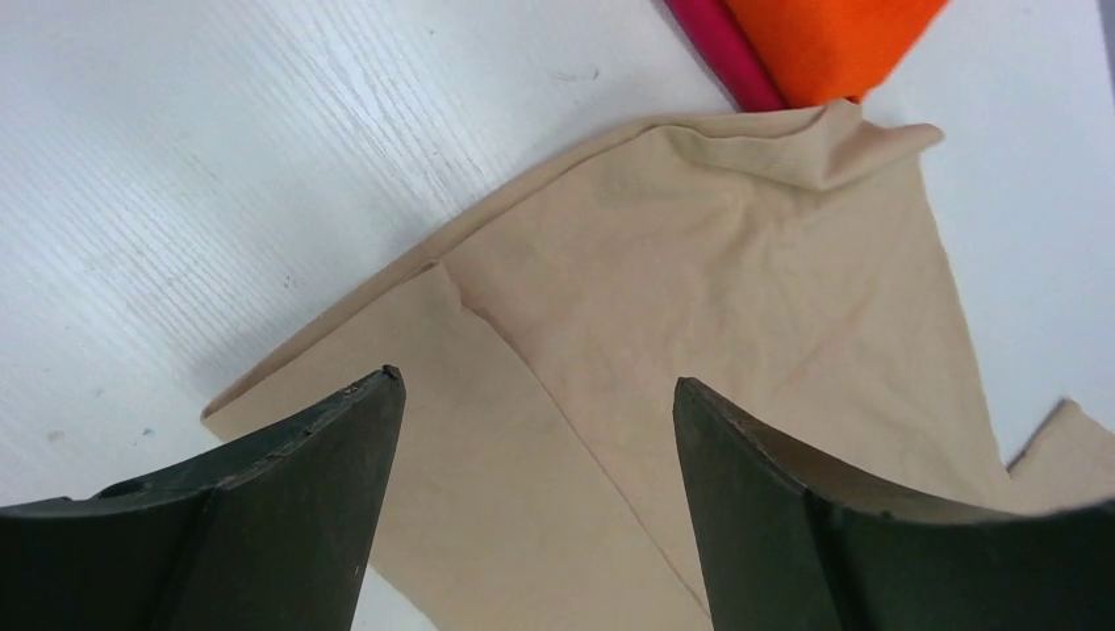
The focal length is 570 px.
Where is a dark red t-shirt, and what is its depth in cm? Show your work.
Position in the image: (719, 61)
Edge pixels: (708, 65), (747, 40)
Size in pixels = sqrt((747 - 708)**2 + (65 - 40)**2) = 46 px
Actual size ~ 2.0 cm
Depth = focal length * actual size / size in pixels = 570 * 2.0 / 46 = 24.8 cm
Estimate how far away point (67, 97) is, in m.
0.199
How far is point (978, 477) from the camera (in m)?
0.428
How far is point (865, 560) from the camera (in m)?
0.057
